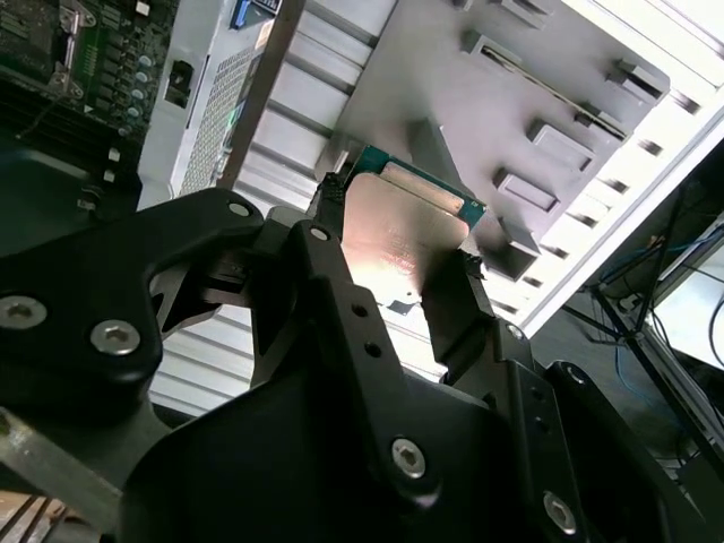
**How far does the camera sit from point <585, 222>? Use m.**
about 0.424 m

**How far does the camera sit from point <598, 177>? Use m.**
about 0.397 m

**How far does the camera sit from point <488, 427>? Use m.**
about 0.085 m

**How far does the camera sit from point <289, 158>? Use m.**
about 0.393 m

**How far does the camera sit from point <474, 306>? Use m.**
about 0.129 m

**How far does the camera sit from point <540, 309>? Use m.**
about 0.479 m

